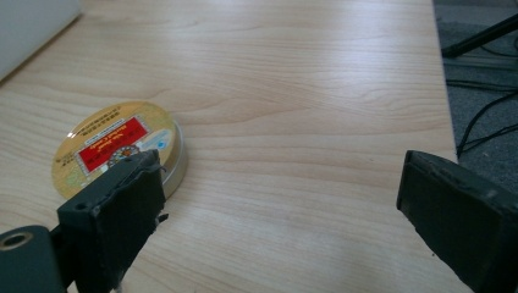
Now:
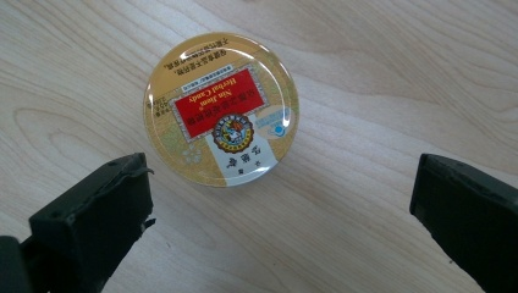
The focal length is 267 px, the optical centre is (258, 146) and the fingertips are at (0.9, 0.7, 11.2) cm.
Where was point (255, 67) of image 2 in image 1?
[140, 114]
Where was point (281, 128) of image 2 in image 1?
[162, 143]
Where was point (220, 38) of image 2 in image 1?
[115, 107]
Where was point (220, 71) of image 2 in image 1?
[114, 124]
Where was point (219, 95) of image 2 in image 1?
[113, 138]
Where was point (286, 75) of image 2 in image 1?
[164, 111]
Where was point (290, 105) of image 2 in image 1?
[168, 127]
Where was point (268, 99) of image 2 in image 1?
[150, 129]
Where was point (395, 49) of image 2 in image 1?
[260, 89]
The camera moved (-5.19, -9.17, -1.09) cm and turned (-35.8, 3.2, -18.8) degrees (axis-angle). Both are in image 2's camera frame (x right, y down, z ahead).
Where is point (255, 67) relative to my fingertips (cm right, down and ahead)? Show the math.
Match in image 1: (140, 114)
Lens distortion: small
Without the rotation = (140, 114) rotated by (35.8, -3.2, 18.8) degrees = (127, -169)
Parallax in y = -169 - 67 = -236 px
Pixels from centre = -169 - 146 = -315 px
Depth = (focal length * move down - pixels from centre * move ahead) / parallax = (267 * (-9.17) - (-315) * (-1.09)) / (-236) = (-2448.39 - 343.35) / (-236) = -2791.74 / (-236) = 11.8 cm
Right of the camera = (x - centre x) * depth / focal length = (255 - 258) * 11.8 / 267 = -0.1 cm
Down from the camera = (y - centre y) * depth / focal length = (67 - 146) * 11.8 / 267 = -3.5 cm
Offset = (right, down, depth) - fingertips = (-0.1, -3.5, 11.8) - (0.9, 0.7, 11.2) = (-1.0, -4.2, 0.6) cm
Would the fingertips close on that exact spot? no
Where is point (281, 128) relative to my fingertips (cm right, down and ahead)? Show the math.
Match in image 1: (162, 143)
Lens distortion: small
Without the rotation = (162, 143) rotated by (35.8, -3.2, 18.8) degrees = (155, -101)
Parallax in y = -101 - 128 = -229 px
Pixels from centre = -101 - 146 = -247 px
Depth = (focal length * move down - pixels from centre * move ahead) / parallax = (267 * (-9.17) - (-247) * (-1.09)) / (-229) = (-2448.39 - 269.23) / (-229) = -2717.62 / (-229) = 11.9 cm
Right of the camera = (x - centre x) * depth / focal length = (281 - 258) * 11.9 / 267 = 1.0 cm
Down from the camera = (y - centre y) * depth / focal length = (128 - 146) * 11.9 / 267 = -0.8 cm
Offset = (right, down, depth) - fingertips = (1.0, -0.8, 11.9) - (0.9, 0.7, 11.2) = (0.1, -1.5, 0.7) cm
Would the fingertips close on that exact spot? maybe
